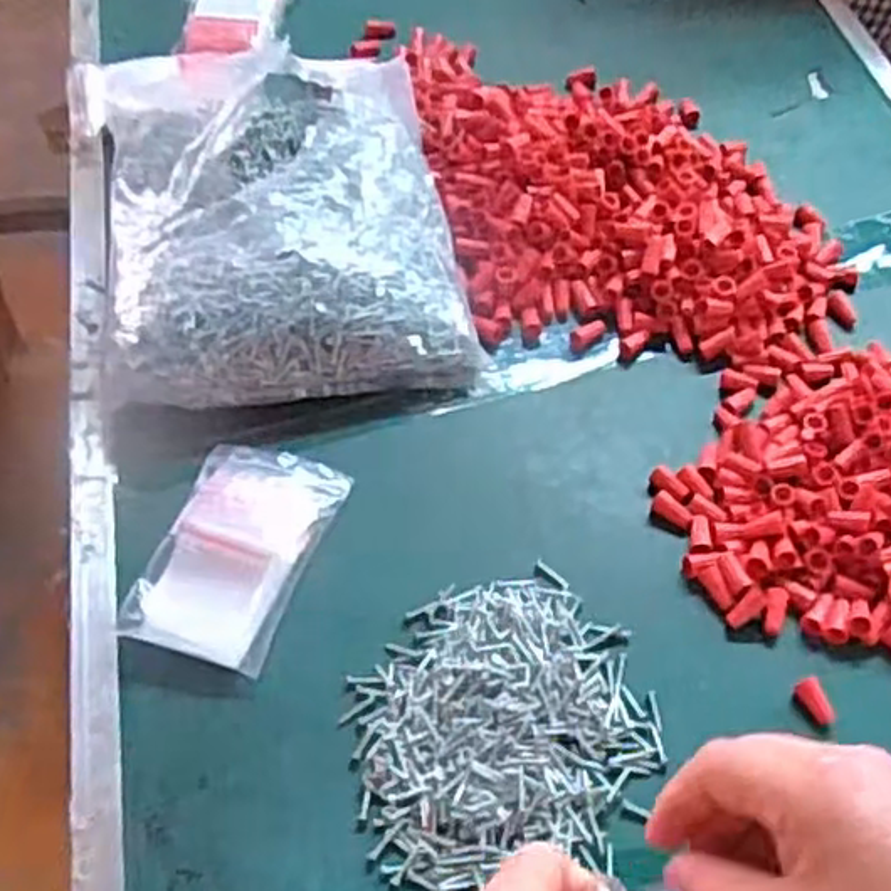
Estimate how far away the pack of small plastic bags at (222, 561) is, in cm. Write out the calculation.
Endpoints: (290, 452), (187, 656)
Real size: about 11.3 cm
Apparent size = sqrt((290 - 187)^2 + (656 - 452)^2) = 229 px
Focal length: about 1060 px
Distance = focal length * real size / apparent size = 1060 * 11.3 / 229 = 52.3 cm
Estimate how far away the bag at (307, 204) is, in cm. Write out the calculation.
Endpoints: (108, 357), (486, 357)
Real size: about 22.6 cm
Apparent size = 486 - 108 = 378 px
Distance = focal length * real size / apparent size = 1060 * 22.6 / 378 = 63.4 cm
